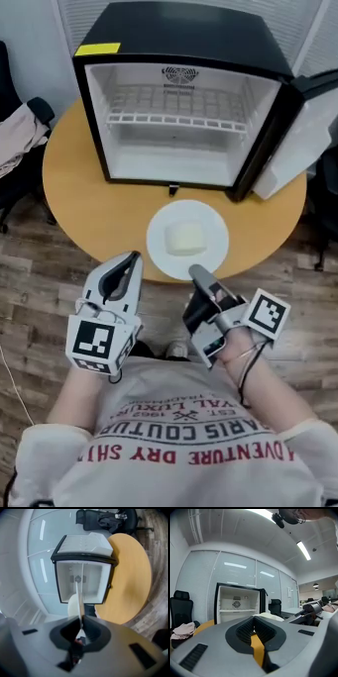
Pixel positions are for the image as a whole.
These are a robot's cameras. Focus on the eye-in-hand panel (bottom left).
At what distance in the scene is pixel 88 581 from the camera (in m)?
0.583

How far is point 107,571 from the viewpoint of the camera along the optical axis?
37.3 centimetres

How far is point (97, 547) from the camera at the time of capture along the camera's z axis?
232 mm

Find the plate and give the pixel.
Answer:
(78,596)

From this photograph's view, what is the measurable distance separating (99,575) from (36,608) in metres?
2.566

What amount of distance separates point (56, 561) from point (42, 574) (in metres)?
1.024

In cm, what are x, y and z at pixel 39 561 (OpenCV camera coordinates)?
(-95.9, -69.7, 72.0)

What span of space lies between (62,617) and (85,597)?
5.853ft

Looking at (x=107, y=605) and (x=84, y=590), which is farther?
(x=84, y=590)

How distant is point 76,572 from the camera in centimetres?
52.4

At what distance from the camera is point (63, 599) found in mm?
476

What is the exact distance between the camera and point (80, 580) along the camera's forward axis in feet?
1.837

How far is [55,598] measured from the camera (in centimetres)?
129.5

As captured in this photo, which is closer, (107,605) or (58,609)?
(107,605)

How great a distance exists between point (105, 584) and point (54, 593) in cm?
129.2

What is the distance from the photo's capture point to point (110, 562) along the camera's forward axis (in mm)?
283

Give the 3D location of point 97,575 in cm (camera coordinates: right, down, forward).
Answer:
(15.5, -20.3, 54.7)

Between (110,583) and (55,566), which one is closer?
(55,566)
